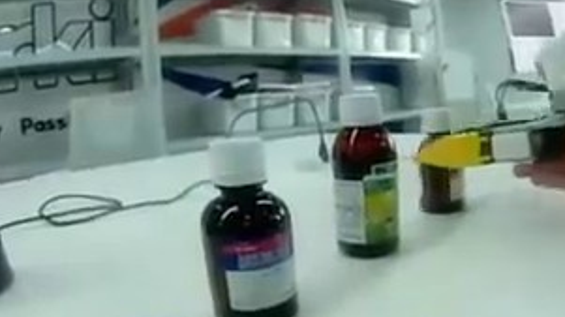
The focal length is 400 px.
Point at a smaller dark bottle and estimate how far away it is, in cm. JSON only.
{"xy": [246, 218], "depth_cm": 20.9}
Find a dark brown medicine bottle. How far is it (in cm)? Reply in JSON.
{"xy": [365, 150], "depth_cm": 28.3}
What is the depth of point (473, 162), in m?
0.305
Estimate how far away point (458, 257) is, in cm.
28.1
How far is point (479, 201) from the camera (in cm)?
41.4
